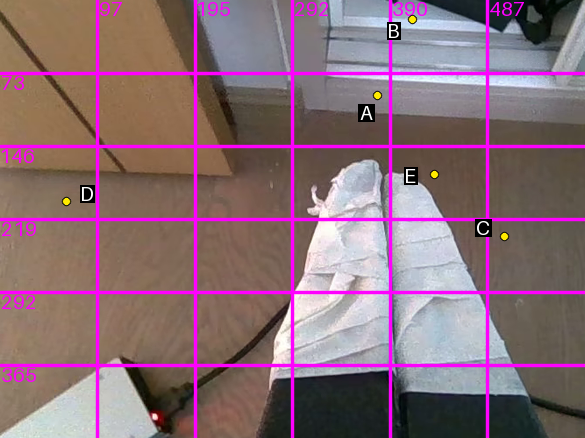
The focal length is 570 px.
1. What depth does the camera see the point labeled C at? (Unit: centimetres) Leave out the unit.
74.7
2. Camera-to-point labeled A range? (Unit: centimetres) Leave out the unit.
81.8
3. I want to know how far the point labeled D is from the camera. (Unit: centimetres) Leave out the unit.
84.0
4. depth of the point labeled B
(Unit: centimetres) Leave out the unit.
81.8
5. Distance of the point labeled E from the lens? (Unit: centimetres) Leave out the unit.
79.6
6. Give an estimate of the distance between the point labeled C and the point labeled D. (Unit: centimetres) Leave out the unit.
61.8
